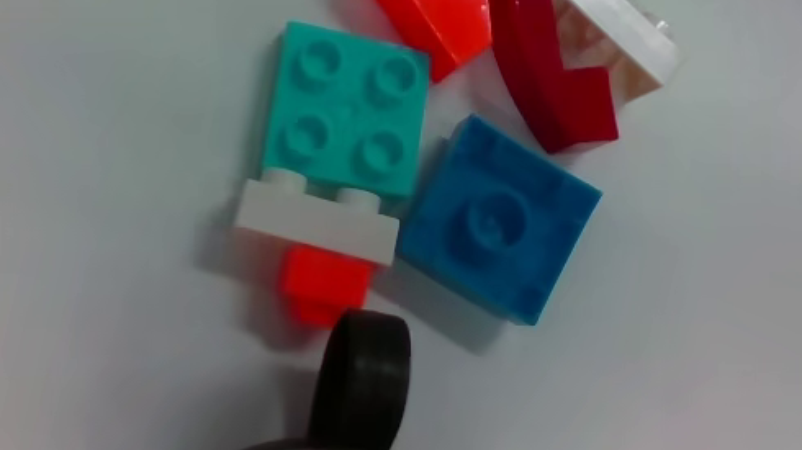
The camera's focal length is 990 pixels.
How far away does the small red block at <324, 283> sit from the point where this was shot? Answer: I'd estimate 19.3 cm.
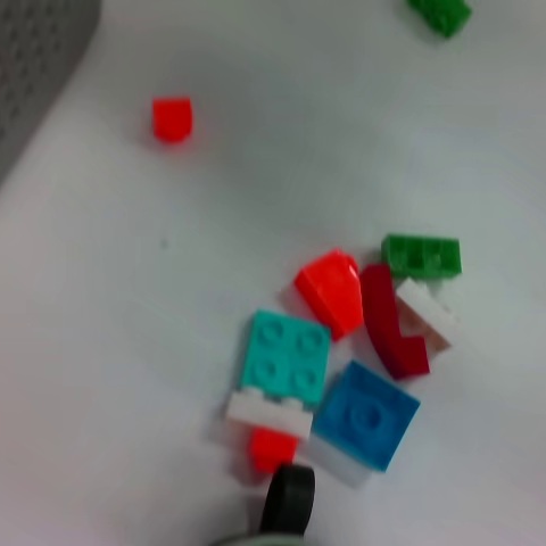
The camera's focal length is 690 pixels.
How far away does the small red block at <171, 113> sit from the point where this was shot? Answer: I'd estimate 28.4 cm.
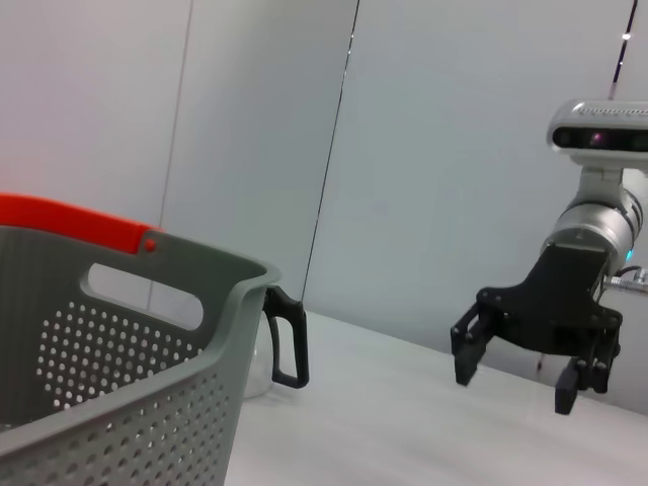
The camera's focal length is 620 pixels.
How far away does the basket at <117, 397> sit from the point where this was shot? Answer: I'd estimate 26.1 cm.
